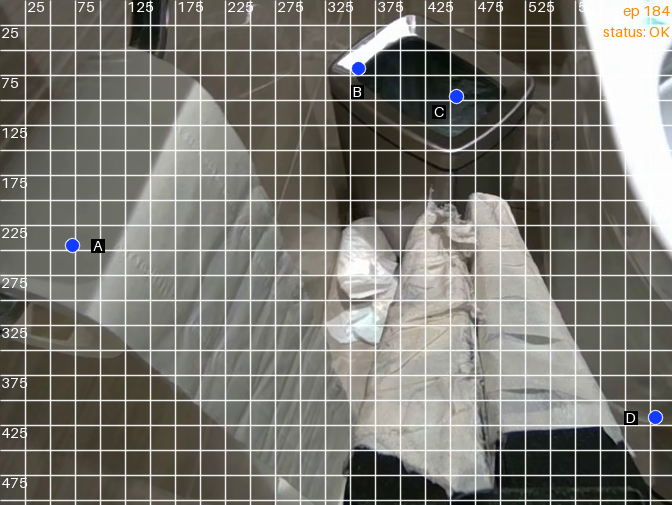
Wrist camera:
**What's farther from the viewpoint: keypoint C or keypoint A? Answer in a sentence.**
Keypoint C is more distant.

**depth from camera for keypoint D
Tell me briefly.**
Close to 29.3 inches.

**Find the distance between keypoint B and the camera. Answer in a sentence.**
It's about 28.1 inches away.

